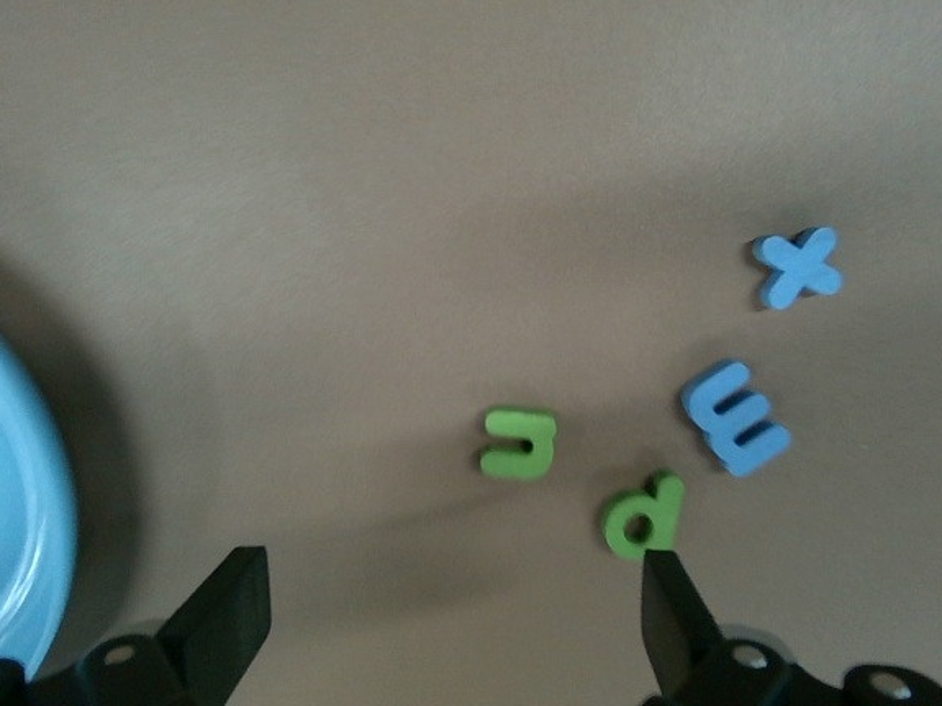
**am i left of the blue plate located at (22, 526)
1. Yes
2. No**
2.

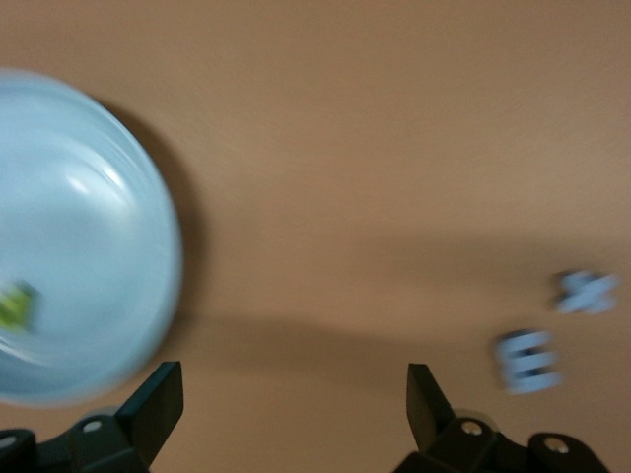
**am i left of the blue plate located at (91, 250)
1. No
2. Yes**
1.

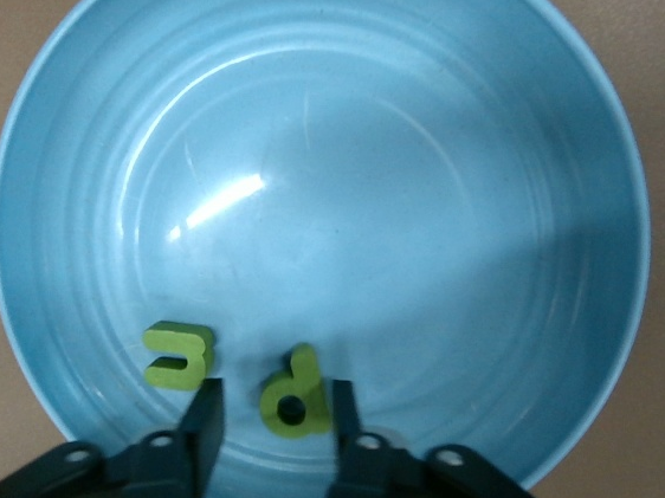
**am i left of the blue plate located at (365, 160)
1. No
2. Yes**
2.

